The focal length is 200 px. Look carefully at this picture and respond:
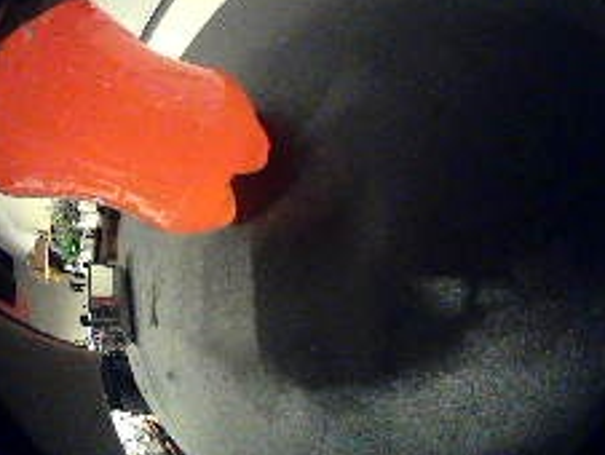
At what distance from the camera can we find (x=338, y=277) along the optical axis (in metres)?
0.064

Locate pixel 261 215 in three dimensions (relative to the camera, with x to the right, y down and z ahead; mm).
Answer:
(-18, -5, 89)

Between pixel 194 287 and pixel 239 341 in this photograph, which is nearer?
pixel 239 341

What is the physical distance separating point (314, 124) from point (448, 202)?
0.058 metres

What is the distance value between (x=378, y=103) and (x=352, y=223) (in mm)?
43

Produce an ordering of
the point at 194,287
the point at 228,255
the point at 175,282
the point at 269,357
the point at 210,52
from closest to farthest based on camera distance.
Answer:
the point at 269,357 < the point at 228,255 < the point at 194,287 < the point at 175,282 < the point at 210,52

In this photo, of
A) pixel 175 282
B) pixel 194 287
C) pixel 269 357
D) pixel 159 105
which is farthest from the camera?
pixel 175 282

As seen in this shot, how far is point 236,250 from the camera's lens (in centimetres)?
9.7

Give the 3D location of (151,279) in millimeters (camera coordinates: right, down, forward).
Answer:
(-166, 64, 191)

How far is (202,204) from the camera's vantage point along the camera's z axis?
82mm

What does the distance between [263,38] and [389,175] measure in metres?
0.154

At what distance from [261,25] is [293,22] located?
0.190 ft

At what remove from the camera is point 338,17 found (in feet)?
0.234

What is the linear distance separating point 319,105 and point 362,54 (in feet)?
0.097

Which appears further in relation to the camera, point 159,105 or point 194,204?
point 194,204

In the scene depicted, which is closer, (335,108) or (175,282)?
(335,108)

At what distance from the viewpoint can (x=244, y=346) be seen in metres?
0.088

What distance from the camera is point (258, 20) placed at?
0.129m

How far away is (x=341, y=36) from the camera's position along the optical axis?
0.230ft

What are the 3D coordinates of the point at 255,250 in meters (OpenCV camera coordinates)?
(-0.021, 0.010, 0.089)

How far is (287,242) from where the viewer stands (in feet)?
0.257

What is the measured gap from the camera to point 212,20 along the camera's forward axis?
0.287m
